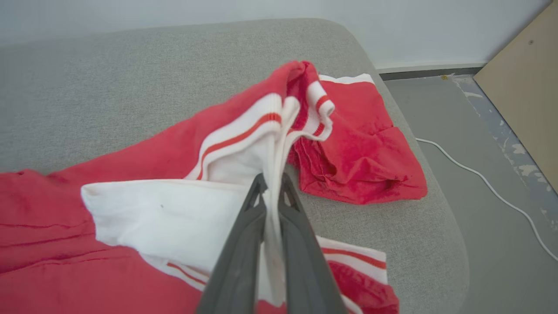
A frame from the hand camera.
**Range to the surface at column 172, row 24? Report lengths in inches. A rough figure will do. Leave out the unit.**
19

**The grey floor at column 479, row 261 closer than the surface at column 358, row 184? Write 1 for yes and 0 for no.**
0

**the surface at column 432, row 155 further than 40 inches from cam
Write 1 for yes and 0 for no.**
0

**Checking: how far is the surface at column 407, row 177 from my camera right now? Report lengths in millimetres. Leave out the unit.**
218

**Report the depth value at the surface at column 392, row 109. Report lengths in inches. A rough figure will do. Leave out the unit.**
12

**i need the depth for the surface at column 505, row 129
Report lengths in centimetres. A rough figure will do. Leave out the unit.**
78

